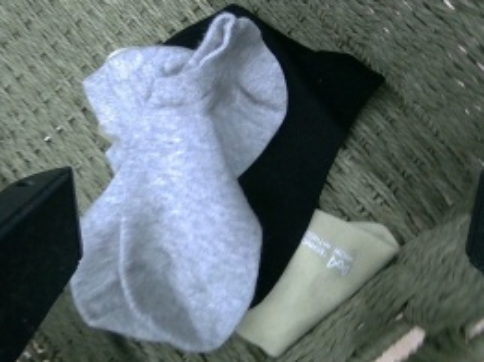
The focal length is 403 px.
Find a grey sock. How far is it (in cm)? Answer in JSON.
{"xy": [180, 185], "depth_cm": 19.4}
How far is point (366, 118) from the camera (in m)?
0.23
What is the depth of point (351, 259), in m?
0.20
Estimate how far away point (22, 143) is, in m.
0.25
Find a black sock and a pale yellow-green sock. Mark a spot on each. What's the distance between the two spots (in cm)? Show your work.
Black sock: at (300, 148), depth ≈ 21.3 cm
Pale yellow-green sock: at (316, 281), depth ≈ 20.0 cm
Offset in the image plane ≈ 6.7 cm
Depth offset = 21.3 − 20.0 = 1.3 cm
Distance = √(offset in the image plane² + depth offset²) = √(6.7² + 1.3²) = 6.8 cm
